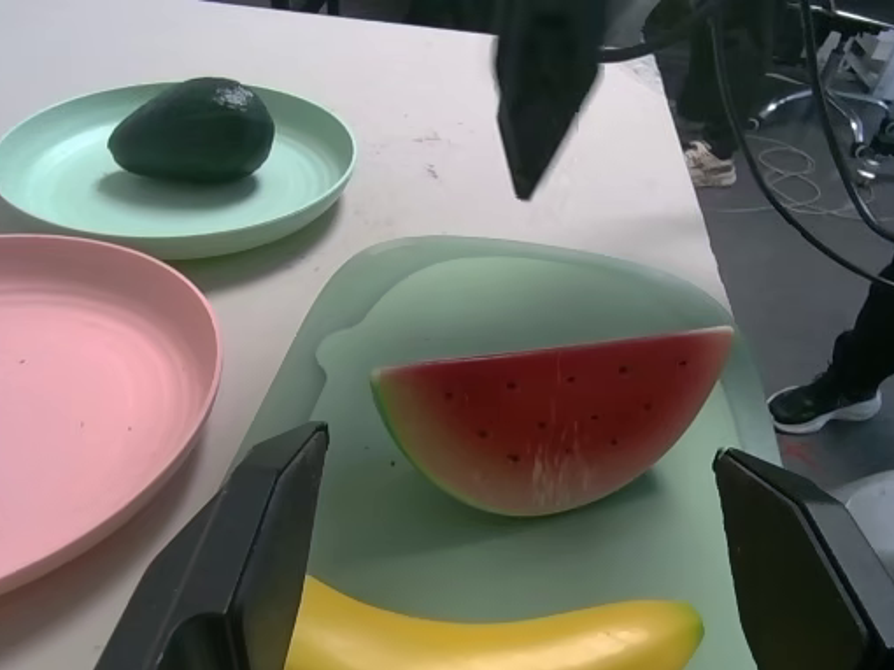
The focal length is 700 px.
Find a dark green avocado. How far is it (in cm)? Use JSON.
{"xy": [193, 130], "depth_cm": 35.9}
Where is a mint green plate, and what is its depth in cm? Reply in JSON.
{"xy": [81, 192], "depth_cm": 37.3}
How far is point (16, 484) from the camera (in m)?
0.238
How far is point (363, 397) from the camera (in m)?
0.286
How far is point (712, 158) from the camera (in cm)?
215.9
